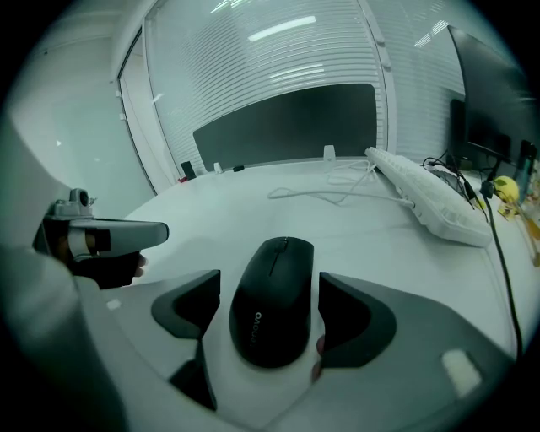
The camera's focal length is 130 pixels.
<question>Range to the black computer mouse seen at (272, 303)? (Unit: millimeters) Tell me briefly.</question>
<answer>Somewhere near 80 mm.</answer>
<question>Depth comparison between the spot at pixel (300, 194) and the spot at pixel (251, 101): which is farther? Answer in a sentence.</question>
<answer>It's the spot at pixel (251, 101).</answer>
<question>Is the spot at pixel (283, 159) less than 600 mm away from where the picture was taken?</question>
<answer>yep</answer>
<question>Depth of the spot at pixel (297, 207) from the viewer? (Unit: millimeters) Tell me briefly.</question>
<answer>Looks like 210 mm.</answer>
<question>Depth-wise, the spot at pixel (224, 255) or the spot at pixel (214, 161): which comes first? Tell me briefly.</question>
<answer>Closer: the spot at pixel (224, 255)</answer>
